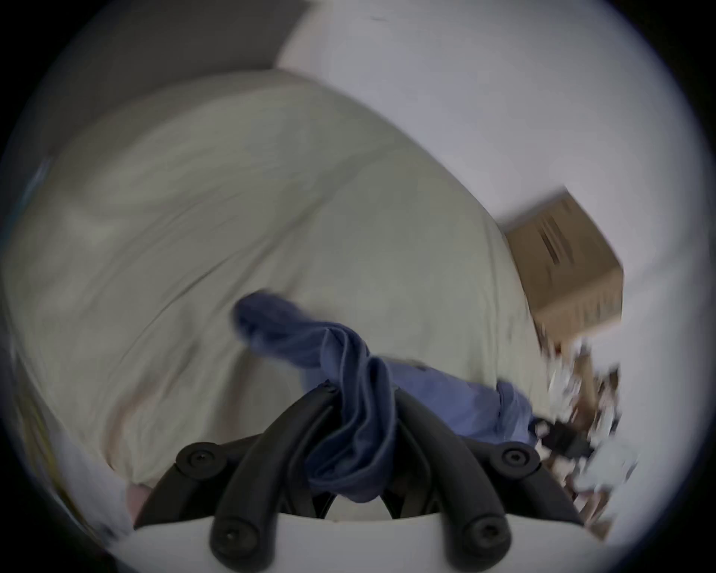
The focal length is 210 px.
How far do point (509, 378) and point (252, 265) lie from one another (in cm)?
59.4

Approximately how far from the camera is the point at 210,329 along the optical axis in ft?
0.528

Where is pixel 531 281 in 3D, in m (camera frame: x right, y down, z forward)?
(0.811, -0.028, 0.782)

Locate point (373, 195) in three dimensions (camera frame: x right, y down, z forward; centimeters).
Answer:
(2.9, -18.2, 39.3)

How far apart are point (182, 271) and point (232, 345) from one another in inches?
3.60

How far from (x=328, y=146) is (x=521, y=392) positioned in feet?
2.614

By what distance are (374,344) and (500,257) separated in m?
0.809

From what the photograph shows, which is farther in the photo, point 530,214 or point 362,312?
point 530,214

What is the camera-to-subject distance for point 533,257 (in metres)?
0.815

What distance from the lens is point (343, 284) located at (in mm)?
264

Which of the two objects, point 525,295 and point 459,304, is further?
point 525,295

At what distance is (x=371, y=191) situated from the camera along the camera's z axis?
0.398 m

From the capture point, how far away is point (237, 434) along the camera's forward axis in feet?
0.440

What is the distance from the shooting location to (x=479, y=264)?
0.567 m

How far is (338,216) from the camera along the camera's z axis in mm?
312

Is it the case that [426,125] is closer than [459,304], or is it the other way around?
[459,304]

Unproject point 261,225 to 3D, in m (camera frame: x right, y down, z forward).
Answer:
(-0.117, -0.076, 0.234)

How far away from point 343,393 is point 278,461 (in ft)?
0.152

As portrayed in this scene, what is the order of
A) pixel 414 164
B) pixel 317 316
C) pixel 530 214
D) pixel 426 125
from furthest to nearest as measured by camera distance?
1. pixel 530 214
2. pixel 426 125
3. pixel 414 164
4. pixel 317 316

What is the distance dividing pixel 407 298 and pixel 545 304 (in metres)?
0.801

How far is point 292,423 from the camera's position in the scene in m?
0.063

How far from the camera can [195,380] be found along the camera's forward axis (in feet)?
0.444

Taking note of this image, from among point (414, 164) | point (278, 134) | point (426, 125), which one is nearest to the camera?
point (278, 134)
